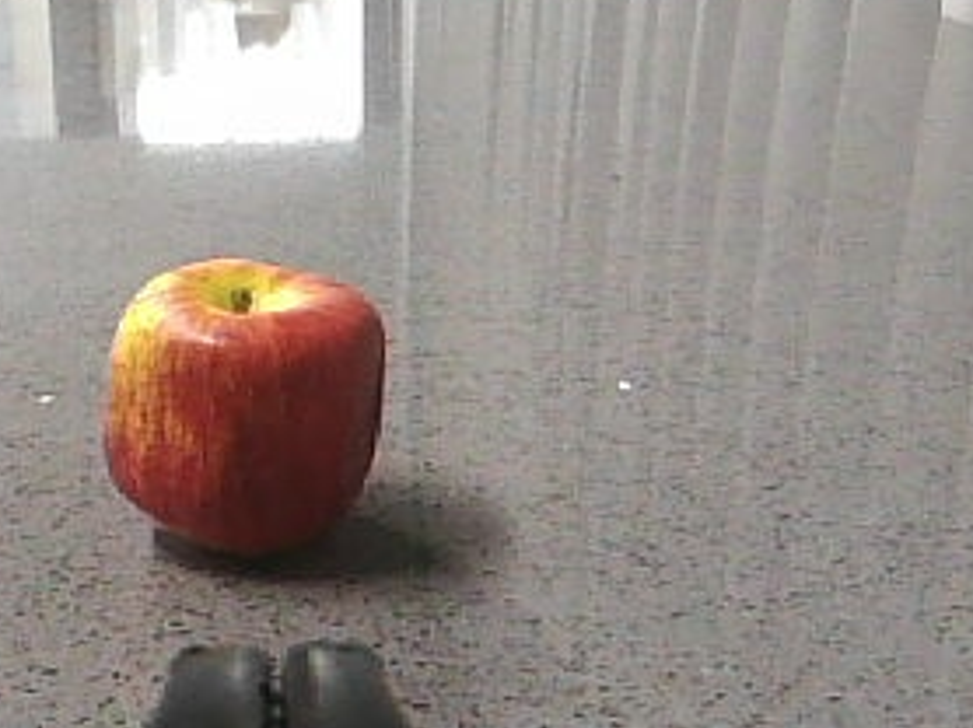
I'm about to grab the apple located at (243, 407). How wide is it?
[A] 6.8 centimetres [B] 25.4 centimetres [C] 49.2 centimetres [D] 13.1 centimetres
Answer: [A] 6.8 centimetres
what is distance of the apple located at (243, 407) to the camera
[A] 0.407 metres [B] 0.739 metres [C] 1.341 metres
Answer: [A] 0.407 metres
